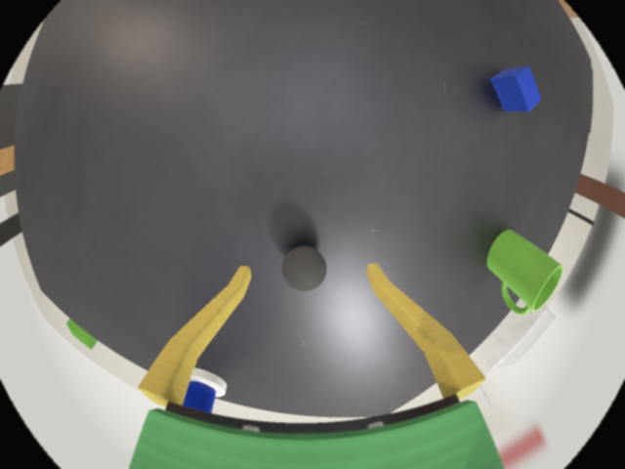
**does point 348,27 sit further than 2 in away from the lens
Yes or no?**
yes

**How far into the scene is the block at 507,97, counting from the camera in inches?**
4.8

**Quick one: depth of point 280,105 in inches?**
5.8

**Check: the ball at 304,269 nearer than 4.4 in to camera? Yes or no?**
no

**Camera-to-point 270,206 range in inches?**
7.2

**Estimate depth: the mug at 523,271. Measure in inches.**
6.1

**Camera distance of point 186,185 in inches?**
6.6

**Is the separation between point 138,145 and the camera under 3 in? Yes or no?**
no

